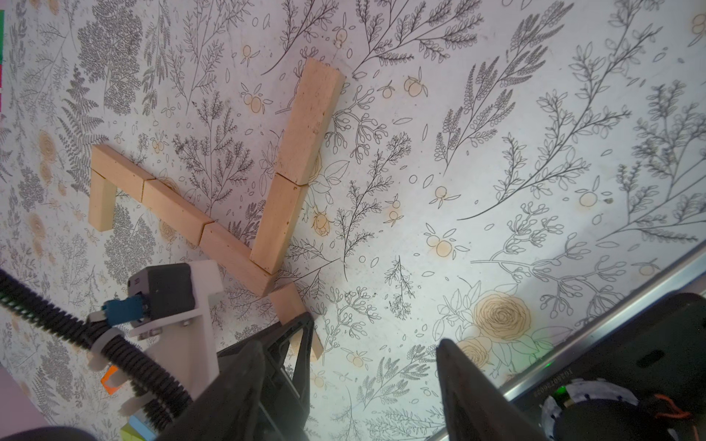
**Question:** How far away does the short tan block at [224, 248] sit from the point where this was shot? Answer in a sentence.
**Answer:** I'd estimate 25.7cm.

**Question:** What is the maximum extent of the short tan block at [224, 248]? Tell me briefly.
**Answer:** About 9.3cm, I think.

**Question:** Does the short tan block at [224, 248] measure less than 2cm from side to side? (Y/N)
**Answer:** N.

**Question:** 1.3cm of clearance, enough for the plain tan block at [320, 86]? (Y/N)
**Answer:** N.

